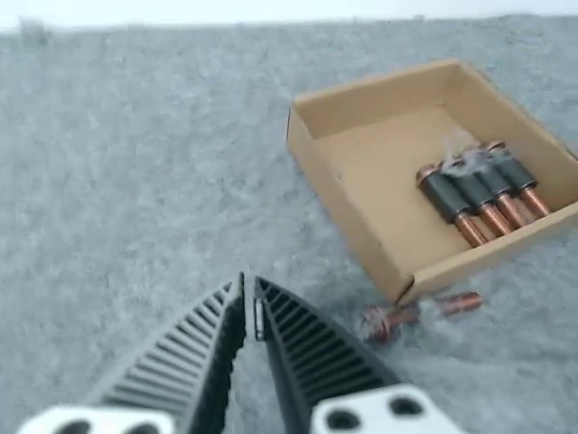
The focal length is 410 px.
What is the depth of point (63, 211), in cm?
25.8
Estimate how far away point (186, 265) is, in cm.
23.8
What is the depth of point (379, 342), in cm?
21.4
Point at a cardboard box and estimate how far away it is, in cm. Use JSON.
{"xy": [359, 137], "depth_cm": 29.6}
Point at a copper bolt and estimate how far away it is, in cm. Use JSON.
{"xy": [507, 205], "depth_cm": 25.7}
